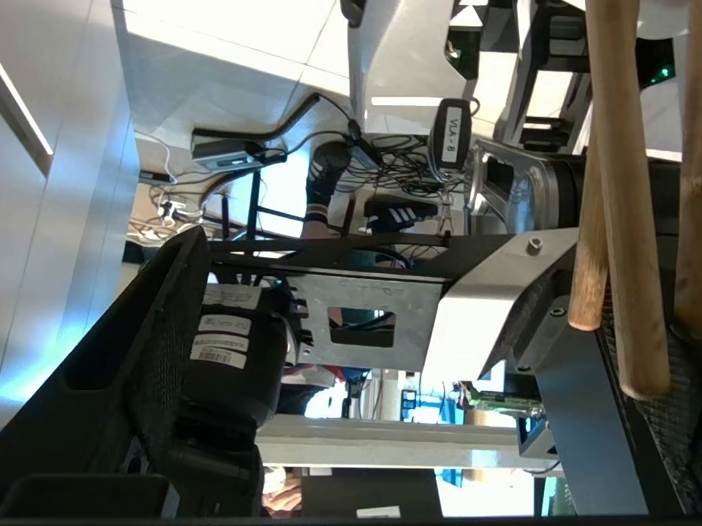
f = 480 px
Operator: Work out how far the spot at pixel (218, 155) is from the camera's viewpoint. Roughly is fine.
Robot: The spot at pixel (218, 155) lies at roughly 143 cm from the camera.
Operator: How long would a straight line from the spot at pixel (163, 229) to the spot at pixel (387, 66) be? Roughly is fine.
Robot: The distance separating the spot at pixel (163, 229) and the spot at pixel (387, 66) is roughly 189 cm.
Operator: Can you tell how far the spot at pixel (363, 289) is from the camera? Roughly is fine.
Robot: Measured from the camera, the spot at pixel (363, 289) is 34 cm away.
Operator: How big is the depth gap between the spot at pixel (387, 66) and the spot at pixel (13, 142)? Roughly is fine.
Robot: Taking the spot at pixel (13, 142) as the reference, the spot at pixel (387, 66) is farther away by 12 cm.
